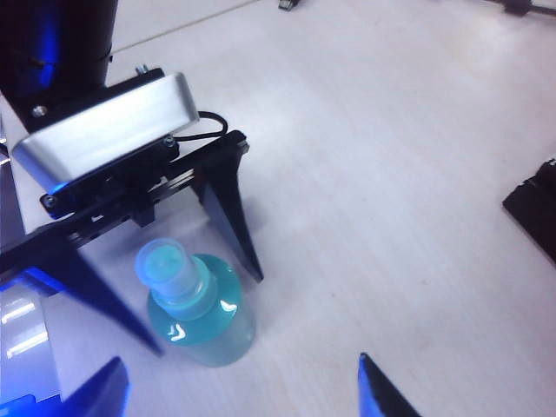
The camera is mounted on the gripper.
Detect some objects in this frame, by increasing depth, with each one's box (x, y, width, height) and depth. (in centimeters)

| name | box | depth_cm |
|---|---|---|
| teal plastic bottle | [136, 238, 119, 129] | 17.9 |
| black object | [503, 159, 53, 102] | 27.2 |

